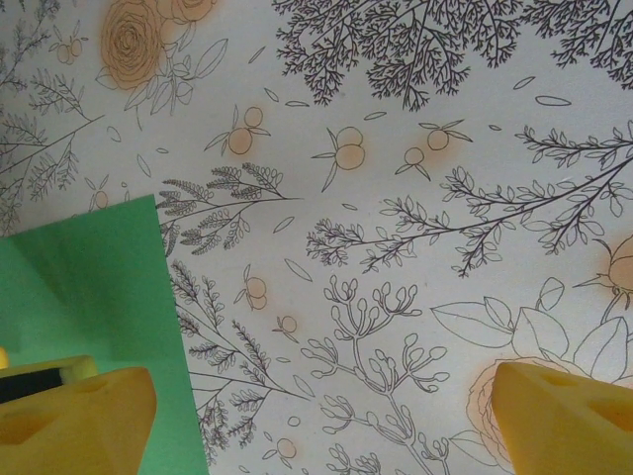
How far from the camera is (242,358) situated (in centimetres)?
16.8

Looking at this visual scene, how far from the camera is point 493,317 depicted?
12.4cm

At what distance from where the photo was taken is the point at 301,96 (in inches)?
5.64

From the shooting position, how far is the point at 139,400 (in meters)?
0.087

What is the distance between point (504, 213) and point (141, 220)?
15.7 centimetres

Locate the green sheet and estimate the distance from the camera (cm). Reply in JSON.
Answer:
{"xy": [90, 287], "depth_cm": 20.5}

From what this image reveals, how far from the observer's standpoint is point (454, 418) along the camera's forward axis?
132 millimetres

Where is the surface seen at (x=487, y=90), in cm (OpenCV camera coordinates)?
(5.1, -4.5, 11.8)

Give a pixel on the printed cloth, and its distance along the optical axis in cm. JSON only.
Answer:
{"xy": [396, 198], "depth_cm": 13.3}

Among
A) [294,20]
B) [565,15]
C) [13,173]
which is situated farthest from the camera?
[13,173]

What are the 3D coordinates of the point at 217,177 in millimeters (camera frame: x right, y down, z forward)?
(-43, -25, 163)

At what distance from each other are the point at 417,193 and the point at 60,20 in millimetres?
200

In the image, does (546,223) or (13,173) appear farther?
(13,173)

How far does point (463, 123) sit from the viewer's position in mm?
121

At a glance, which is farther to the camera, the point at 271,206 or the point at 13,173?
the point at 13,173

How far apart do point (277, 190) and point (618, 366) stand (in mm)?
124

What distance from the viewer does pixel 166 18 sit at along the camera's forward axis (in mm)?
166

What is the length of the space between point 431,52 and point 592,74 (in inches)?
1.80

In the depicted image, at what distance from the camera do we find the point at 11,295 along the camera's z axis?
0.783 feet
